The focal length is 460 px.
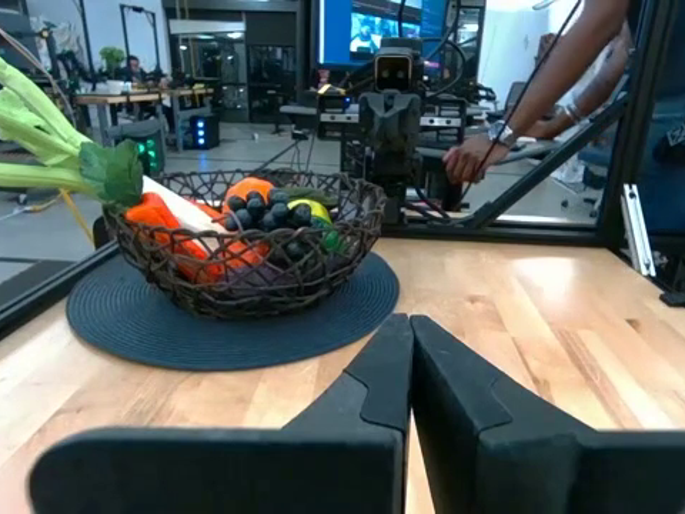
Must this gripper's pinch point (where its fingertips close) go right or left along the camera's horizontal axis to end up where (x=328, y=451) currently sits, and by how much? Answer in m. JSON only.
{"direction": "left", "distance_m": 0.016}

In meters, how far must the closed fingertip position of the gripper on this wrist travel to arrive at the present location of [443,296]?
0.449

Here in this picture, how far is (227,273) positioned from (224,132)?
18.674ft

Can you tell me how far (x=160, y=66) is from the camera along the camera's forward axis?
17.152 feet

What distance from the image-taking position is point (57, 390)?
372 mm

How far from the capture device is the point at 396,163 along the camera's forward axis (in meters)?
0.710

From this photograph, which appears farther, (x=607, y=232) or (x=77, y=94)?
(x=77, y=94)

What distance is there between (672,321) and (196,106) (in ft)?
18.831

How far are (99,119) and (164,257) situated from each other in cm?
487.4

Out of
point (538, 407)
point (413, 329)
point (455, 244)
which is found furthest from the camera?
point (455, 244)

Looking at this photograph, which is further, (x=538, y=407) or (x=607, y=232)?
(x=607, y=232)

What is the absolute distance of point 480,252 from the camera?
0.691 m

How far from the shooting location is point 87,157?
0.422 meters

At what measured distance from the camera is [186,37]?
5188mm

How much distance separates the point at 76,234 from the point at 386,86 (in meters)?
3.306

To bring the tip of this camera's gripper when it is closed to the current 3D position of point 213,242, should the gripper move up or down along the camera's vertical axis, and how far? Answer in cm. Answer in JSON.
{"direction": "up", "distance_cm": 3.5}

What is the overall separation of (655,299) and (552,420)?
61.1cm

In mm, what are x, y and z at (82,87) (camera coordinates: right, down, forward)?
(-2457, -1598, 4467)

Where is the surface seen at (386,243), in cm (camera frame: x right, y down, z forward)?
(6.8, -2.1, 71.7)

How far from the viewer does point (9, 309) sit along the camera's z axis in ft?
1.511

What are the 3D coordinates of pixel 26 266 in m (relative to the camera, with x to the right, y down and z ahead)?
(-1.823, 0.054, 2.735)

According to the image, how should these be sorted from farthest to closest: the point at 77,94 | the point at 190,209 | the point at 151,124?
the point at 151,124, the point at 77,94, the point at 190,209

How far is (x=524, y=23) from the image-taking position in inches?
212.51

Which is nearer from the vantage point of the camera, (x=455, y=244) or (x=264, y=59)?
(x=455, y=244)

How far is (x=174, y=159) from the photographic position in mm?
5052

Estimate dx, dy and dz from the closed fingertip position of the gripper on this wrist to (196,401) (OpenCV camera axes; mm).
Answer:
(-128, 92, 252)

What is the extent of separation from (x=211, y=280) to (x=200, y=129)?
5.465 meters
